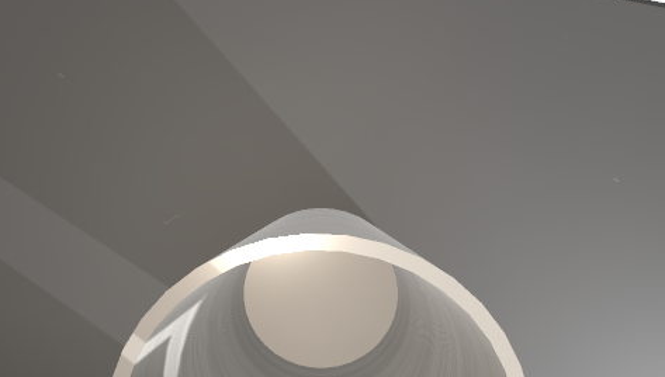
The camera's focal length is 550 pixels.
Question: What's the as-the-crow-flies distance from the cup near <318, 338> to the point at <404, 294>?
Answer: 0.03 meters

Question: At what distance from the camera does the point at <362, 44> appear?
Answer: 0.17 meters

Question: Tell me the distance from the viewpoint to the cup near <318, 338>.
Answer: 0.18 meters

